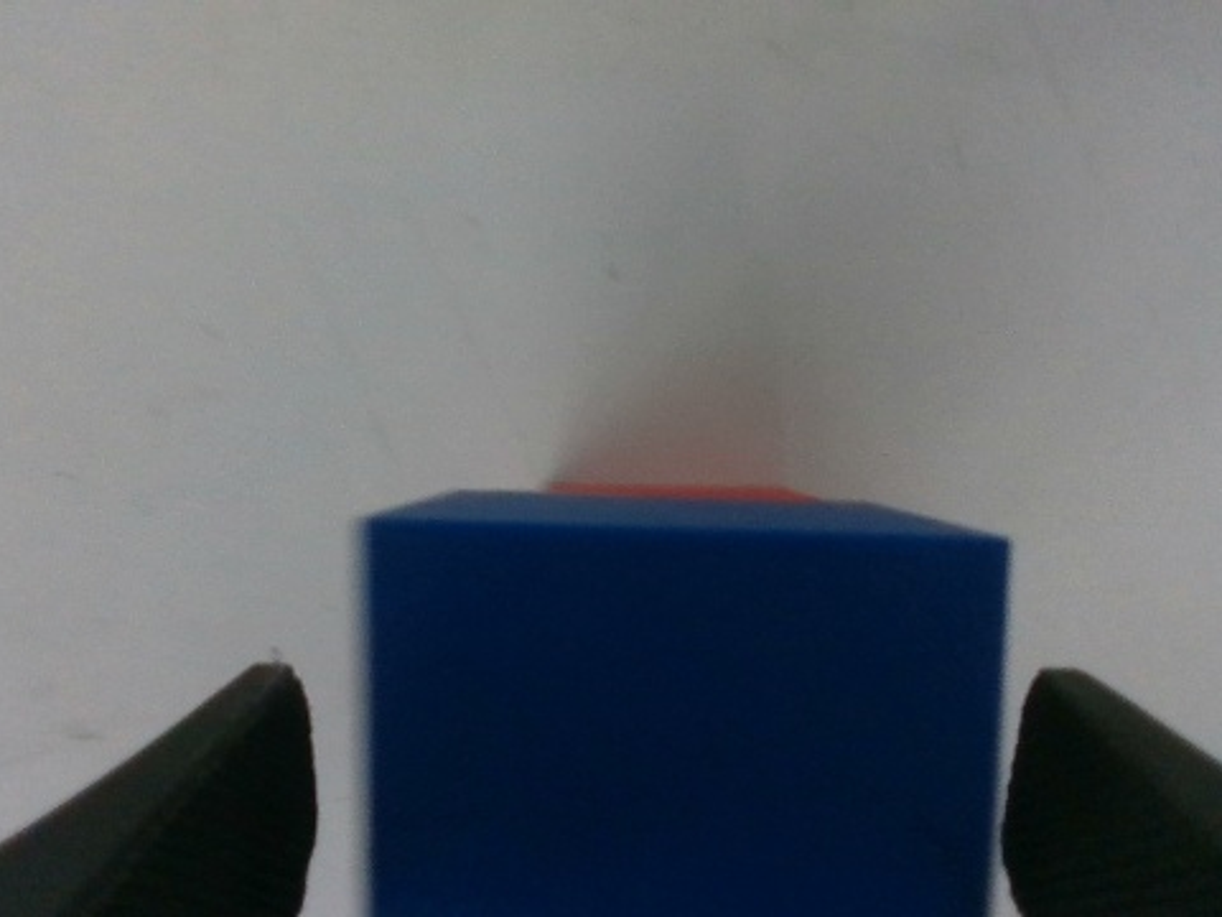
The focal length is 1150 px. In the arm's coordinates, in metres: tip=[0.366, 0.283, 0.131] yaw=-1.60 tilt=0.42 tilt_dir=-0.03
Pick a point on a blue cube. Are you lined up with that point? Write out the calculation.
Blue cube: pixel (686, 701)
Where the gripper would land: (645, 774)
Offset right in the picture ≈ 0.005 m
Offset up in the picture ≈ 0.007 m
Picture right, in the arm's axes = (cos(yaw), sin(yaw)) = (cos(-1.60), sin(-1.60)) = (-0.029, -1.000)
Picture up, in the arm's axes = (-sin(yaw), cos(yaw)) = (1.000, -0.029)
Move = offset right · picture right + offset up · picture up = 0.005 · (-0.029, -1.000) + 0.007 · (1.000, -0.029) = (0.007, -0.005) m
Target = tip + move = (0.366, 0.283) + (0.007, -0.005) = (0.373, 0.278) m
Length of the move = √(0.007² + (-0.005)²) = 0.009 m
Lined up (within 0.02 m)? 0.009 < 0.02, so yes
